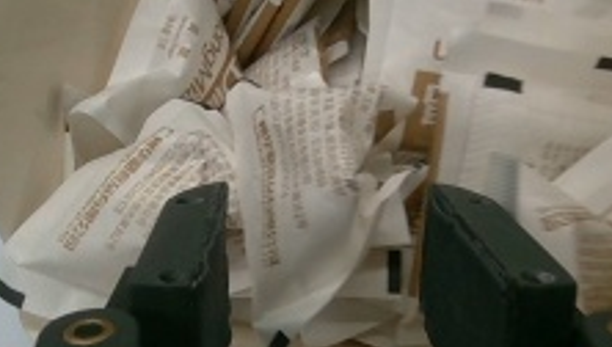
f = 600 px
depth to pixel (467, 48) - 131 millimeters
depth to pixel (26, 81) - 128 millimeters
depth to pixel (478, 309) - 77 millimeters
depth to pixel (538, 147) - 120 millimeters
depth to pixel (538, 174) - 111 millimeters
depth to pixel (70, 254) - 122 millimeters
